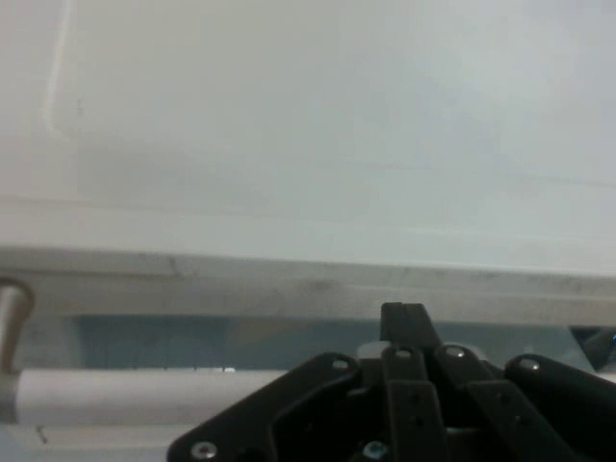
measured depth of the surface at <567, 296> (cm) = 27.4
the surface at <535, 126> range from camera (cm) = 30.5
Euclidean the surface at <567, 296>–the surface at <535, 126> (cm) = 9.1
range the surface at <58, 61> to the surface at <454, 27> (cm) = 20.8
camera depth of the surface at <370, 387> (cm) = 13.2
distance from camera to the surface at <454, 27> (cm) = 32.8
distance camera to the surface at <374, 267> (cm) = 24.1
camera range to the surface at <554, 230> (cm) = 27.3
